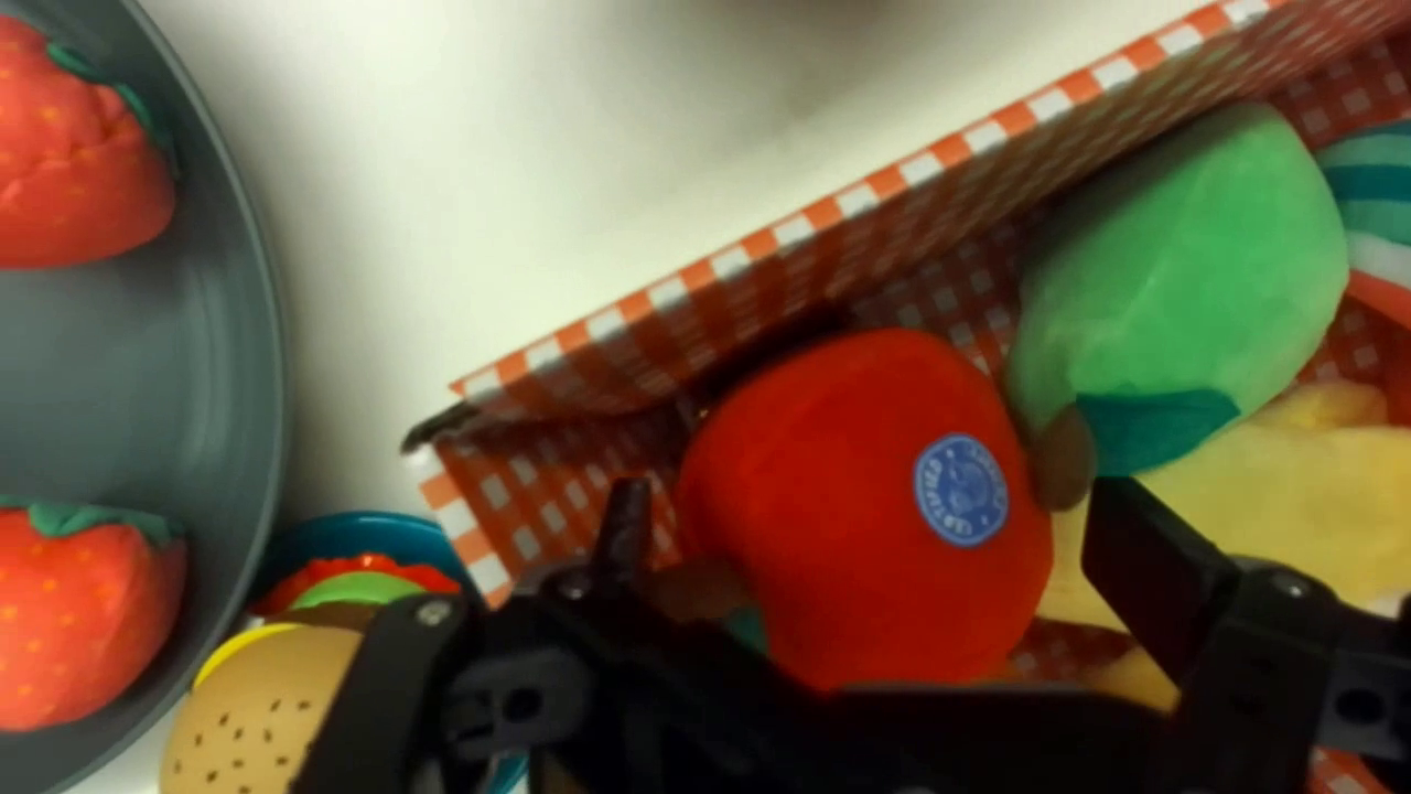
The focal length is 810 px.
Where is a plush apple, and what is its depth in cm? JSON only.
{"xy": [837, 496], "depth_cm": 15.9}
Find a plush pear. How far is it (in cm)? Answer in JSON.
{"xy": [1191, 287], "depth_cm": 16.5}
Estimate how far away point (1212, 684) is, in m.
0.088
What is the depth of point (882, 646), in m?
0.161
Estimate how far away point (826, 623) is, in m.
0.160
